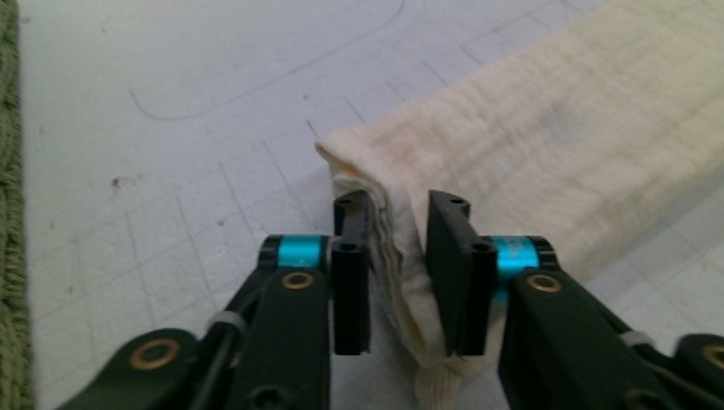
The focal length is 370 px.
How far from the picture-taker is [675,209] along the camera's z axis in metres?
0.109

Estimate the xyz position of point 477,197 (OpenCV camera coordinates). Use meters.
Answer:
(0.033, -0.002, 0.107)

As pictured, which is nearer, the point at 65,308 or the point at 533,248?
the point at 533,248

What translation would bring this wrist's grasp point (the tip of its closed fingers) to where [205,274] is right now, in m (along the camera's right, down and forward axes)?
(-0.062, 0.016, 0.011)

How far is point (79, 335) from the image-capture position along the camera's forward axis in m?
0.118

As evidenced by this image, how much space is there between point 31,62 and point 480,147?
0.233m

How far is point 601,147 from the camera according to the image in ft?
0.372

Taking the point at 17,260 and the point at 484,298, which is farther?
the point at 17,260

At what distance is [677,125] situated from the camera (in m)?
0.117

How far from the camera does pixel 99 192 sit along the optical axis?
146 mm

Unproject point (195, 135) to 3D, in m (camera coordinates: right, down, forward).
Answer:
(-0.070, -0.029, 0.156)

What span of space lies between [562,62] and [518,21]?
4.3 cm

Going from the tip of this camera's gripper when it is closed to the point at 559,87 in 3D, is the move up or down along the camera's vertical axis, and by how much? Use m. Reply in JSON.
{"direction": "up", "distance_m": 0.049}

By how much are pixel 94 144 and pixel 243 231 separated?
3.43 inches

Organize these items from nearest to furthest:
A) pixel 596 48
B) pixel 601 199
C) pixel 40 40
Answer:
pixel 601 199
pixel 596 48
pixel 40 40

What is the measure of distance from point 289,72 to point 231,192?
6.5cm

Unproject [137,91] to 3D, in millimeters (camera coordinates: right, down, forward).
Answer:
(-106, -54, 174)

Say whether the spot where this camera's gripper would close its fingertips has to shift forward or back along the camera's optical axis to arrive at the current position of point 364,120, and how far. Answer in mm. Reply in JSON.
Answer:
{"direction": "forward", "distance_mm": 37}

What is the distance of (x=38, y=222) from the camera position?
0.142 m

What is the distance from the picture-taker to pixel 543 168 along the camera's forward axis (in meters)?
0.111

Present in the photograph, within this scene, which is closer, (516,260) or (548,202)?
(516,260)

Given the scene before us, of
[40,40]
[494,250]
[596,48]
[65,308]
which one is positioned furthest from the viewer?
[40,40]

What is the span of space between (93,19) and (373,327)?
0.767ft

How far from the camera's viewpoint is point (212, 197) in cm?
14.0

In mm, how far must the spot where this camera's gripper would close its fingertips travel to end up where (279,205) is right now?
46

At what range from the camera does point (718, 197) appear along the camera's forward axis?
12.1 cm
